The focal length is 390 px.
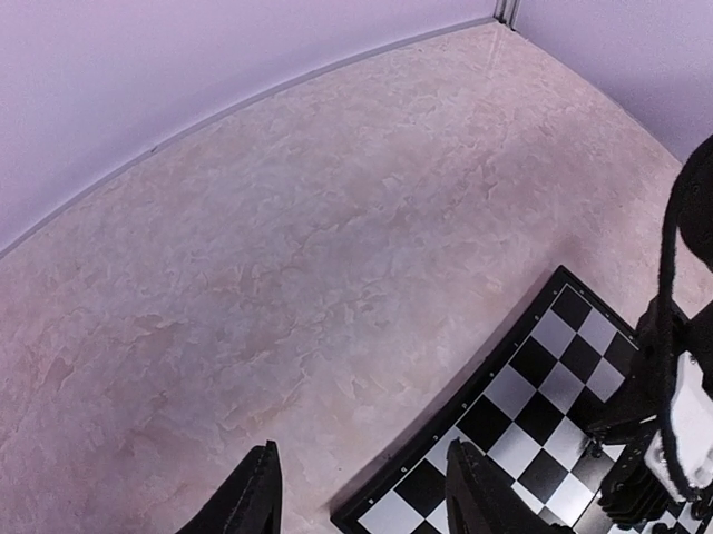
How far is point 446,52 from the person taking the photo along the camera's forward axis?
0.503m

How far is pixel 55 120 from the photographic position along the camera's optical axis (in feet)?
1.053

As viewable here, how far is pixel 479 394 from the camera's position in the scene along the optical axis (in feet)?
0.883

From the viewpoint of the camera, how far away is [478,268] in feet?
1.106

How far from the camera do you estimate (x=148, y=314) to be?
317 millimetres

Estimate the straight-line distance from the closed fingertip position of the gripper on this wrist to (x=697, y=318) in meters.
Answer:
0.207

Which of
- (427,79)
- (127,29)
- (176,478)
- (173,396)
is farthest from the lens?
(427,79)

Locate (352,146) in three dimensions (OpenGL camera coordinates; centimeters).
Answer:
(-0.5, 12.9, -40.6)

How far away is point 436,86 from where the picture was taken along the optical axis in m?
0.461

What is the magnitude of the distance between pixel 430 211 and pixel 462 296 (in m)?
0.089

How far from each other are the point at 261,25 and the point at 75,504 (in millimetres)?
538

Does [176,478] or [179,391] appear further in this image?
[179,391]

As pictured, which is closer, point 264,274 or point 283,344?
point 283,344

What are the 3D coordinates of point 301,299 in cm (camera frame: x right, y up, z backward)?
(-4.7, -2.7, -32.4)

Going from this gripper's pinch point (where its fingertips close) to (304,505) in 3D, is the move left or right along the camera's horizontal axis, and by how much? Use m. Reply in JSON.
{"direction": "left", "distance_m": 0.040}

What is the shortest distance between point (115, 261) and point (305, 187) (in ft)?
0.681

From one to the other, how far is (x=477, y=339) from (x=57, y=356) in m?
0.386

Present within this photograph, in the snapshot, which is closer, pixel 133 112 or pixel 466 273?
pixel 466 273

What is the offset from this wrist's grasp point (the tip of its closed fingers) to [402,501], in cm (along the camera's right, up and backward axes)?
(2.9, -10.8, -14.1)

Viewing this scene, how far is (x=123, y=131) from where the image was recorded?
1.299ft

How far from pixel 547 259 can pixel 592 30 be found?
46.0 cm

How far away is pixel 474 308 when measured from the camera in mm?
319

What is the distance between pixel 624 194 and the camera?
38.3 centimetres

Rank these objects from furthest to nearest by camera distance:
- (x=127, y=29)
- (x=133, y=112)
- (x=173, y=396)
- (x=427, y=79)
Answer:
(x=427, y=79) > (x=133, y=112) > (x=127, y=29) > (x=173, y=396)

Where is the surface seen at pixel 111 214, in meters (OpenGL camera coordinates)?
(-0.268, 0.058, -0.370)

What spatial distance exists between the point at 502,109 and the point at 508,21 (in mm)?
328

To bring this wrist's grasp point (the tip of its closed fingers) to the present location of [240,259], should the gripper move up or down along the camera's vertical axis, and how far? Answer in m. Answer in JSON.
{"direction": "up", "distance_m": 0.058}
